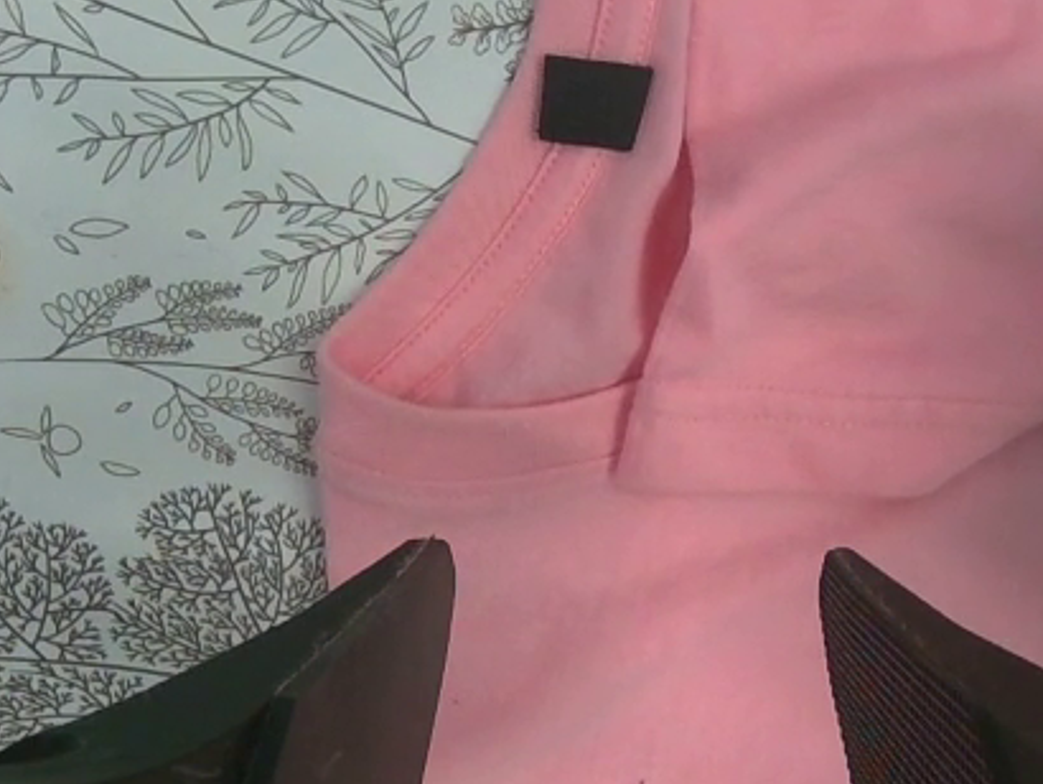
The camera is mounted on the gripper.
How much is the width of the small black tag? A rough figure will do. That'd be about 2 centimeters.
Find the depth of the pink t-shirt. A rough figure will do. Roughly 22 centimeters.
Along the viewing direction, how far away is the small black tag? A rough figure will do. 19 centimeters, roughly.
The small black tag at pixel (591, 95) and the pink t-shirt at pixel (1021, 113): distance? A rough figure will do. roughly 10 centimeters
